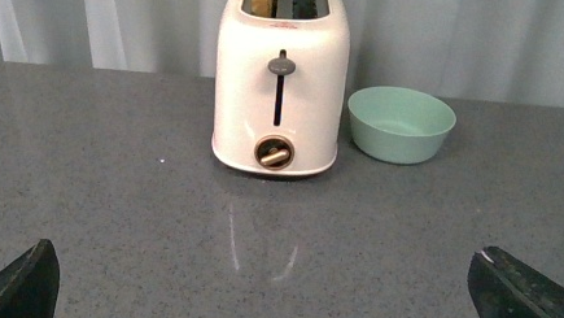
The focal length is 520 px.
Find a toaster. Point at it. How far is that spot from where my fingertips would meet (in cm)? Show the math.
Where the fingertips would meet: pixel (258, 261), depth ≈ 10.2 cm
Toaster: pixel (282, 64), depth ≈ 45.2 cm
Forward = object depth - fingertip depth = 45.2 - 10.2 = 35.0 cm
Right of the fingertips ≈ 5.1 cm
Down from the fingertips ≈ -9.8 cm
Straight-line distance = √(forward² + right² + down²) = √(35.0² + 5.1² + (-9.8)²) = 36.7 cm
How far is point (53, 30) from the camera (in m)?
0.80
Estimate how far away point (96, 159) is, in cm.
58.5
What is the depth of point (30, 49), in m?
0.80
